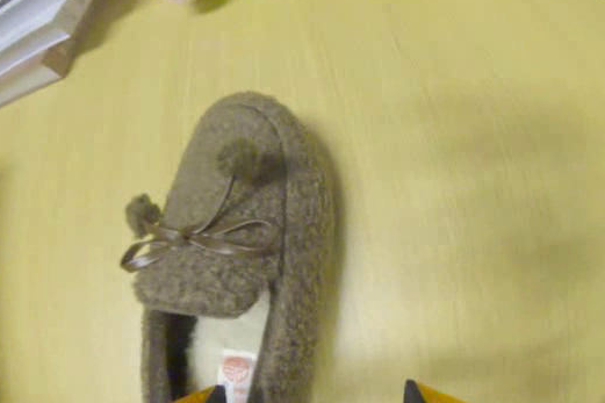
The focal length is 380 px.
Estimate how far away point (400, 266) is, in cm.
22.0
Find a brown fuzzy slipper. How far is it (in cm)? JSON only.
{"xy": [228, 260], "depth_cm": 15.5}
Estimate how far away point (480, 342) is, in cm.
20.5
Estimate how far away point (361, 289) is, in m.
0.221
